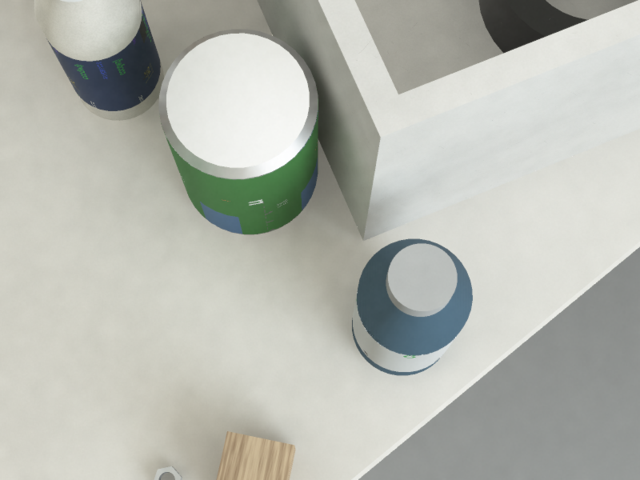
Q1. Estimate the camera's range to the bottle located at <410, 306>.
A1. Around 19.1 in.

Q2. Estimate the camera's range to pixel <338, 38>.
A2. Around 18.3 in.

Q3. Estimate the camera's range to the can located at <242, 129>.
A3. Around 20.4 in.

